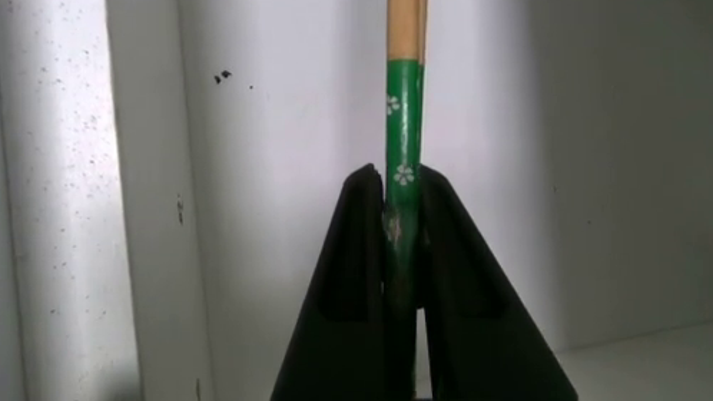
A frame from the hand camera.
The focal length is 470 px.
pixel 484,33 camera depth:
9.3 inches
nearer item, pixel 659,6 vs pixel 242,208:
pixel 242,208
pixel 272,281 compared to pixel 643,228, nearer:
pixel 272,281
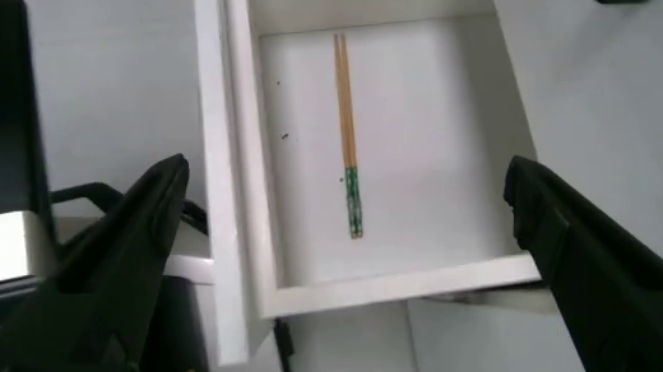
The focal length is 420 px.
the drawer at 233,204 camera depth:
10.6 inches
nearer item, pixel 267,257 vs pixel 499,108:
pixel 267,257
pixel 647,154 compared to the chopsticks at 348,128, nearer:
pixel 647,154
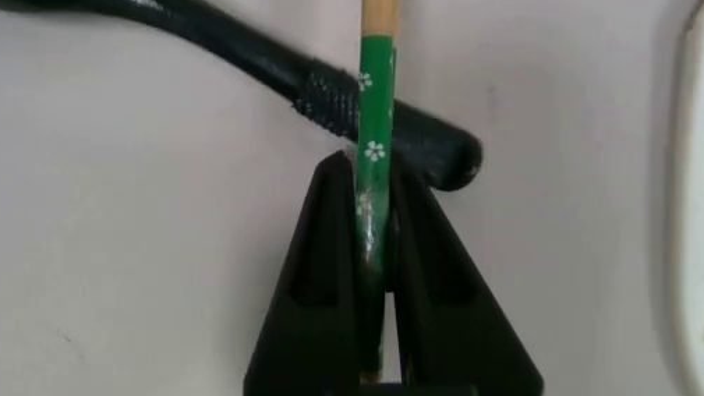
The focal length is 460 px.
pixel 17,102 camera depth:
5.7 inches
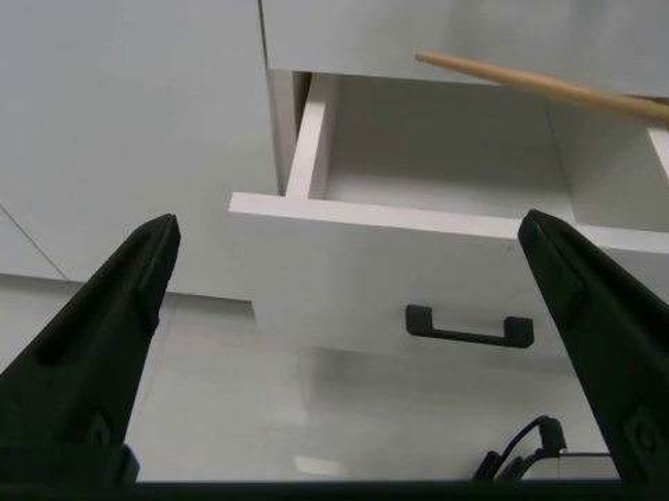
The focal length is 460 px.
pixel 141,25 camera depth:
12.9 inches
